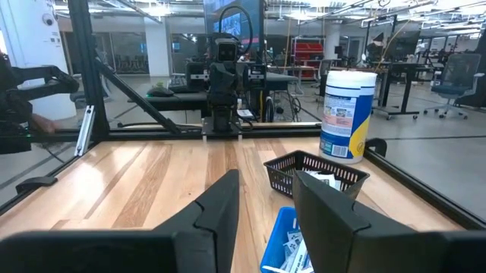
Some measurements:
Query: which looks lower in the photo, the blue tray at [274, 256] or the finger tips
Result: the blue tray at [274, 256]
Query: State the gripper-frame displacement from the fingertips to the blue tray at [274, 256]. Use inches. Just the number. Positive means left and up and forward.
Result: -0.8, -6.0, 4.0
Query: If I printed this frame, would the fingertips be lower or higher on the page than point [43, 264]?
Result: higher
